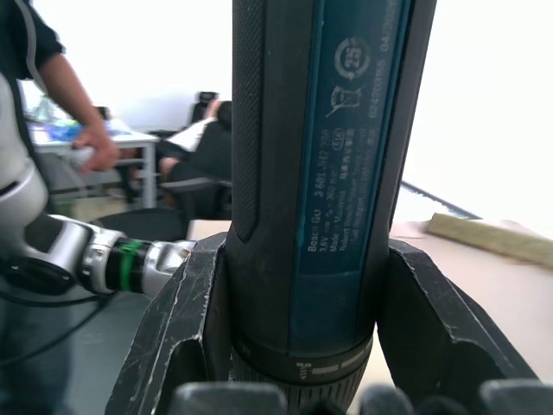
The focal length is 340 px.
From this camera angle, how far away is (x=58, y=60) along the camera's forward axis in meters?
0.738

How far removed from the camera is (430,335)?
2.42 inches

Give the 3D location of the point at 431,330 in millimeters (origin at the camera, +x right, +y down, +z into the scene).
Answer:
(28, 22, 61)

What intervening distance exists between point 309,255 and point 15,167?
31.3cm

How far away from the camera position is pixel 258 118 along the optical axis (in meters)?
0.060

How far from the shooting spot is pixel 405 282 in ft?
0.232

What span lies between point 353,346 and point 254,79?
61 millimetres

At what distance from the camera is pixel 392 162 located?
0.063 meters

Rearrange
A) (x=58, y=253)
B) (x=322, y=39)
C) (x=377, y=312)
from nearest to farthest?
(x=322, y=39) < (x=377, y=312) < (x=58, y=253)

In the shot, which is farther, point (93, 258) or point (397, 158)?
point (93, 258)

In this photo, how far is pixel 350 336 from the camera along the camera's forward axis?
77 mm

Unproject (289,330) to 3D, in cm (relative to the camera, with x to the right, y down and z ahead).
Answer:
(0.2, 2.6, 7.3)

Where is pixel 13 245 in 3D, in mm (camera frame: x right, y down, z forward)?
(-235, 34, 297)

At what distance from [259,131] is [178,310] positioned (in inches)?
1.38

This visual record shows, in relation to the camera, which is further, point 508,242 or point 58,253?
point 508,242

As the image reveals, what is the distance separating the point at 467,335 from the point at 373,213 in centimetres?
2.6

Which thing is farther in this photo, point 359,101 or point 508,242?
point 508,242

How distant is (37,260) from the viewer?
0.304 metres

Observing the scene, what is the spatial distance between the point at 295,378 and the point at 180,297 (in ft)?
0.112

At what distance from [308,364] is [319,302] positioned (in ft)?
0.055

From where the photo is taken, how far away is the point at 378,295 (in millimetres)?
79

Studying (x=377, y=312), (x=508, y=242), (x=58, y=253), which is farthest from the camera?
(x=508, y=242)

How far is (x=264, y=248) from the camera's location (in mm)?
67
